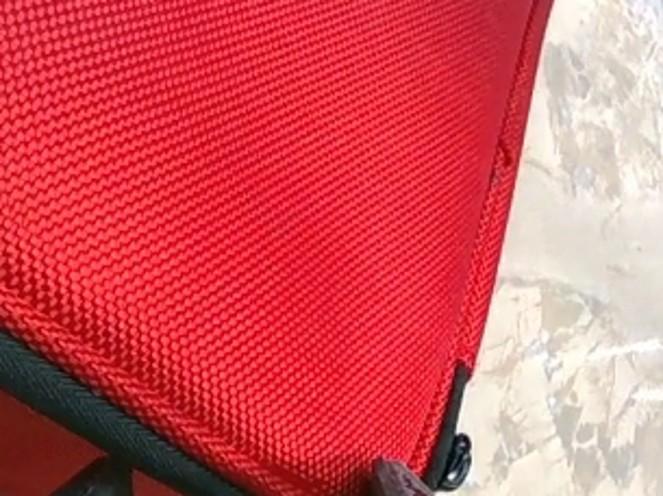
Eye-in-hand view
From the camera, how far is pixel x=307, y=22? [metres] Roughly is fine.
0.15 m
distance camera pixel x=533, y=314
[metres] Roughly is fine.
0.39 m
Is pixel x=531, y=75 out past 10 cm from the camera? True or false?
true
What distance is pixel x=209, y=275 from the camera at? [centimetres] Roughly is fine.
13 cm
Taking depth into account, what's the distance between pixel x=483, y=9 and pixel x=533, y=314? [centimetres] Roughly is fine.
21 cm
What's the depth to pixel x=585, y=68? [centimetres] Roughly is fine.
47 cm
